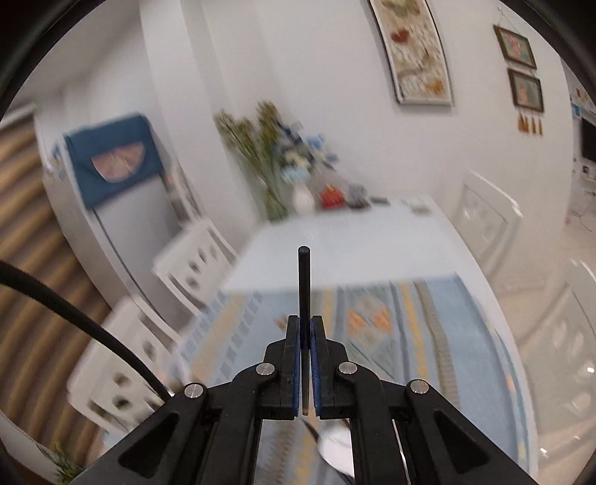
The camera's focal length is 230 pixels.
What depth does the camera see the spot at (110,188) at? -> Approximately 0.762 meters.
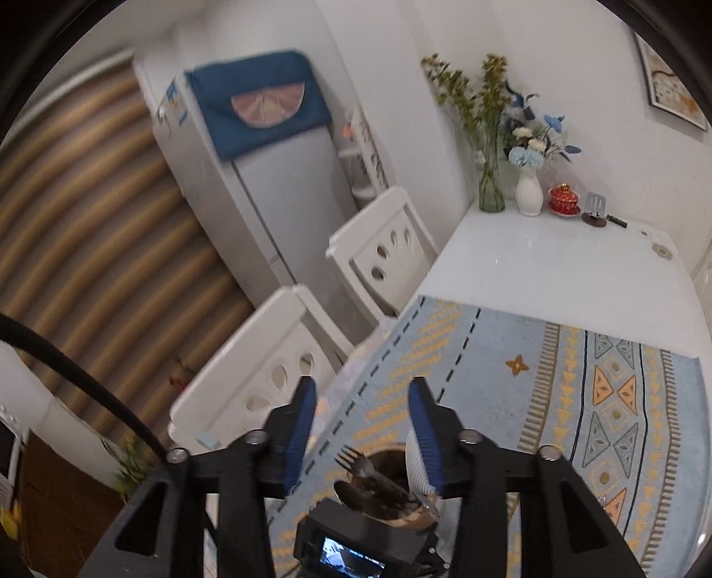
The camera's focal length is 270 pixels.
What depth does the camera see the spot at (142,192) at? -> Approximately 0.963 meters.
